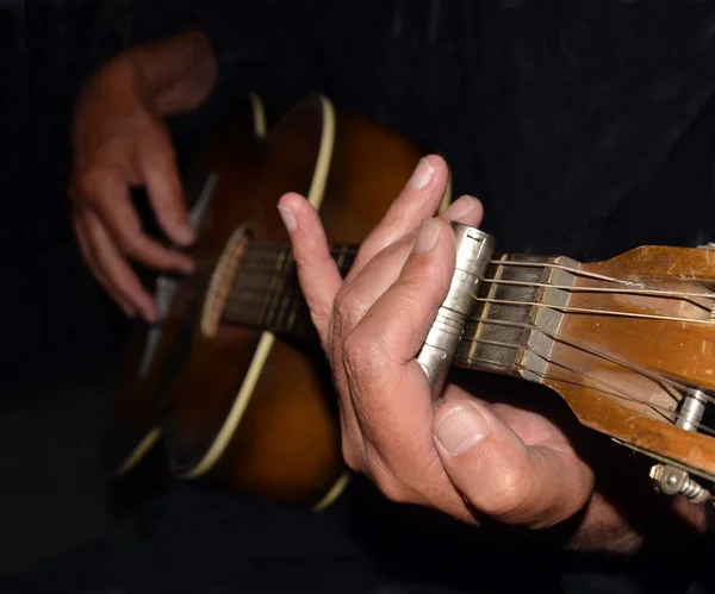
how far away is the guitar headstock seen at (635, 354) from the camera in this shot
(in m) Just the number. 0.467
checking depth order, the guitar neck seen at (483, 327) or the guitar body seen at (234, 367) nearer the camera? guitar neck
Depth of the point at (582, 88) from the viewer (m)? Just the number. 0.709
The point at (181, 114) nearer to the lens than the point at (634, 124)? no
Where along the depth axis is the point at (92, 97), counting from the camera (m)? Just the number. 0.960
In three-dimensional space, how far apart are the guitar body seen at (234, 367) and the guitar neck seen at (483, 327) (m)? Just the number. 0.259
